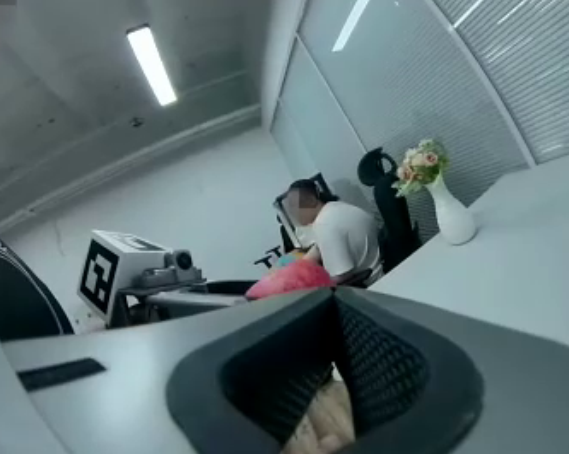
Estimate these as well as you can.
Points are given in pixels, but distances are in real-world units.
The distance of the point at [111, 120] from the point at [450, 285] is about 503 cm.
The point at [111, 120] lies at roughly 385 cm from the camera.
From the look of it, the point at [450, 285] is 52 cm from the camera.
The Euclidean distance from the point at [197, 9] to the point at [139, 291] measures 358 cm.
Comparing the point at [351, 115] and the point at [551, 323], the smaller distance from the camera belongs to the point at [551, 323].
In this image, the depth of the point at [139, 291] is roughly 22 cm.
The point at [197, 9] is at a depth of 245 cm.
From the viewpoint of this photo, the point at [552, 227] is 39 cm away.
